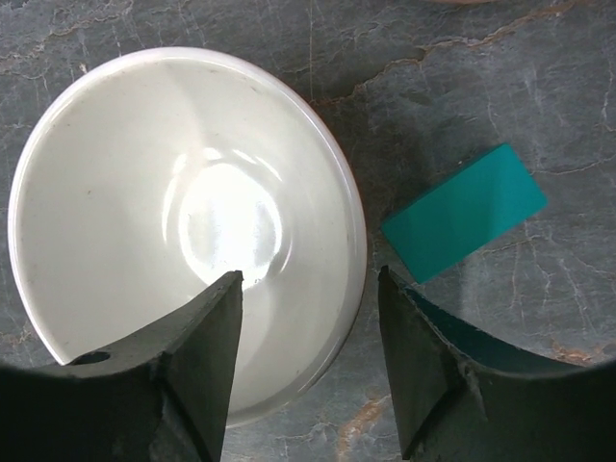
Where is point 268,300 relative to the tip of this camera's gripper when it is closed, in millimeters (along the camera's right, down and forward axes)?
(-17, 11, 19)

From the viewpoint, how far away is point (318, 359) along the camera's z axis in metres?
0.12

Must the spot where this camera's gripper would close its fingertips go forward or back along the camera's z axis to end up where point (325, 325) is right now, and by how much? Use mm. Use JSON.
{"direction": "back", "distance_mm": 22}

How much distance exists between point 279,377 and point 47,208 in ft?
0.32

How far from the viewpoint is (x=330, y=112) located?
168mm

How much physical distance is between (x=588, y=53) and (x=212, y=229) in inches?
6.16

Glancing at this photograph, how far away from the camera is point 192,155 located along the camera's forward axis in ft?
0.53

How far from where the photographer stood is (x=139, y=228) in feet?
0.54

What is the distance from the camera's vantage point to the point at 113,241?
0.16 metres

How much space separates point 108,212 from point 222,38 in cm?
8.5

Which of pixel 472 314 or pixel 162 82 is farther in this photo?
pixel 472 314

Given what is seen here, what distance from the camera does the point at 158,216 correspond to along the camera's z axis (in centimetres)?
17.0

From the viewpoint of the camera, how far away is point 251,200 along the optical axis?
16.8cm

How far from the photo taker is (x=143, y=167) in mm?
157

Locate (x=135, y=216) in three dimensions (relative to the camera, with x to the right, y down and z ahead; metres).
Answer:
(-0.068, -0.006, 0.163)

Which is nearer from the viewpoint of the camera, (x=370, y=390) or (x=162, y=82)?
(x=162, y=82)

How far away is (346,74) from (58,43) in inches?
5.24

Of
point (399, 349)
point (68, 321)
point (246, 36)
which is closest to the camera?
point (399, 349)

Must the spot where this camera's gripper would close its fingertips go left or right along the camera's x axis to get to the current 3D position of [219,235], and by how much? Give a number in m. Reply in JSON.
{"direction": "left", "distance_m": 0.037}

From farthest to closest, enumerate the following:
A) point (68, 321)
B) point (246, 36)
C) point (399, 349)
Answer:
point (246, 36)
point (68, 321)
point (399, 349)

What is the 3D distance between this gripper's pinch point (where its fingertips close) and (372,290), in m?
0.04

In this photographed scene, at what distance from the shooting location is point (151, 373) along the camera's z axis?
0.07 meters

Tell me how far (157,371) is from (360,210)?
0.07m

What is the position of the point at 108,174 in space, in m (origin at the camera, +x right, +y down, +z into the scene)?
(-0.072, -0.020, 0.150)

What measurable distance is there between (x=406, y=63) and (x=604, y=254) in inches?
4.09

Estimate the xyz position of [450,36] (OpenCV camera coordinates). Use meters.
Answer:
(0.054, -0.074, 0.155)

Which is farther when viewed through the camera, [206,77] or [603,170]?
[603,170]
